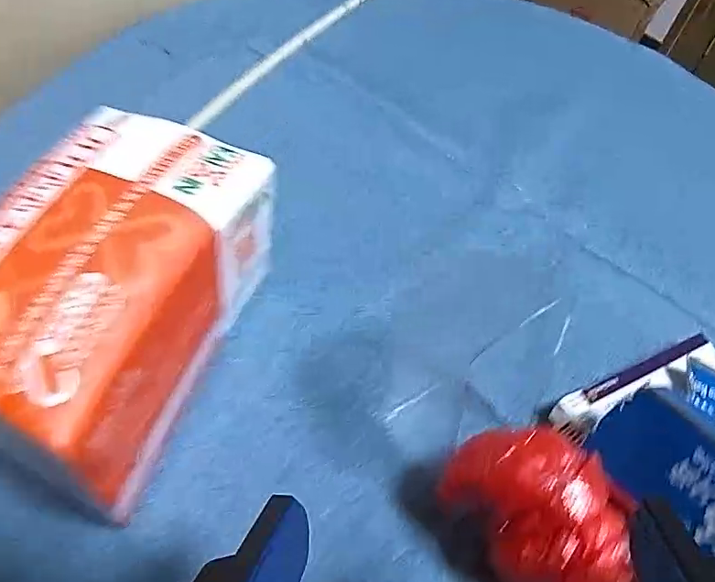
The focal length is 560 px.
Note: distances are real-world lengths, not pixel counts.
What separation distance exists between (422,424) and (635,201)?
0.239 metres

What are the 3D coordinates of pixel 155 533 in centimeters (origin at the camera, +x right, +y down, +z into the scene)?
(-7.4, 8.0, 17.4)

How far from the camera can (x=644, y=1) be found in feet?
5.564

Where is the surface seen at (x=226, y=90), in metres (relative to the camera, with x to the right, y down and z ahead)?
(-0.088, -0.129, 0.342)

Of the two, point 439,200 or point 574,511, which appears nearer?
point 574,511

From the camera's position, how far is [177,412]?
194mm

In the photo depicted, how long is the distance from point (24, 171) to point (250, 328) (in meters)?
0.174

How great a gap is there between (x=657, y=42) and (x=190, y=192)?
2615mm

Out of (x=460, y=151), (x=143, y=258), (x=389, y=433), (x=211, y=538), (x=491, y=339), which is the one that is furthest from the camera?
(x=460, y=151)

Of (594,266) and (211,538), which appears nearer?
(211,538)

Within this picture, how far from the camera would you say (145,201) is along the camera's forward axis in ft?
0.548

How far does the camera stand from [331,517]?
0.618 feet

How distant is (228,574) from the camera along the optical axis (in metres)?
0.083

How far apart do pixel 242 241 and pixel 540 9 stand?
54.3 centimetres

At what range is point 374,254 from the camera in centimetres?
27.1

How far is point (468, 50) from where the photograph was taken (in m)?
0.442

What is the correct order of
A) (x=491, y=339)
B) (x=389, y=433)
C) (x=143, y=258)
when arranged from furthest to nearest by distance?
(x=491, y=339), (x=389, y=433), (x=143, y=258)

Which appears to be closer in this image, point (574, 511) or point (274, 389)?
point (574, 511)

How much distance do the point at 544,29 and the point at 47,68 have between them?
0.466 metres

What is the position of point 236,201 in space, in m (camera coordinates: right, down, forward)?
(-0.039, -0.029, 0.178)

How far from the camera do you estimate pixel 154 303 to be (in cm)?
14.9

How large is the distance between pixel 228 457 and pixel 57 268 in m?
0.093

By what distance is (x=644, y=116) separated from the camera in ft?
1.442
